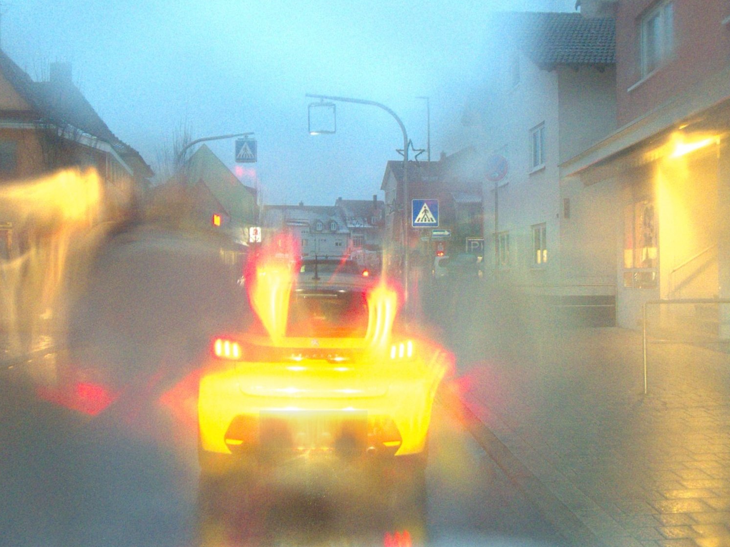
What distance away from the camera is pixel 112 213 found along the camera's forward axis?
34337 mm

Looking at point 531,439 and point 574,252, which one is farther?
point 574,252

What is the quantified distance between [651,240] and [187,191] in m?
22.1

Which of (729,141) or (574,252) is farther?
(574,252)

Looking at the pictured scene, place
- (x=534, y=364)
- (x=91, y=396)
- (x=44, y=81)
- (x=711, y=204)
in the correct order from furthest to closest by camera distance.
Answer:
(x=44, y=81)
(x=711, y=204)
(x=534, y=364)
(x=91, y=396)

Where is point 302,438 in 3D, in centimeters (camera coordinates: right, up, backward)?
(-41, -103, -523)

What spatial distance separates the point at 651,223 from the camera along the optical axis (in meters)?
15.7

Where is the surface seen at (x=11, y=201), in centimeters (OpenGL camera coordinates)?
(-1517, 297, -3338)

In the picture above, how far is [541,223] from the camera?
23268 mm

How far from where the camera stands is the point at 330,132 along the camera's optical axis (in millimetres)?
22139

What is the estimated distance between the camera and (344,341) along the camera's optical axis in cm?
537

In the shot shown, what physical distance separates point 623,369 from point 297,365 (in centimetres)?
638

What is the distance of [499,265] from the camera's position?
28.2 meters

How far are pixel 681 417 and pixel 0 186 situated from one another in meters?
32.1

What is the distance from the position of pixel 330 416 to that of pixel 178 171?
24.4 m

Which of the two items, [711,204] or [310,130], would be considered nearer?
[711,204]

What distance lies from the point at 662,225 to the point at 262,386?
35.2 feet

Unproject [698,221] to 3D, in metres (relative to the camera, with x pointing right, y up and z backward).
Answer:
(5.84, 0.87, -14.09)

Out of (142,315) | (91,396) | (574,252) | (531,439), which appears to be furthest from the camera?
(142,315)

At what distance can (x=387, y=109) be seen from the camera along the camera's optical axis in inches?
872

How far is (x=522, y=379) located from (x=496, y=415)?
2.32 metres

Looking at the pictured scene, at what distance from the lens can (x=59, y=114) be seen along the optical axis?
61.9 feet

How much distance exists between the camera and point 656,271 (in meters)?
14.2
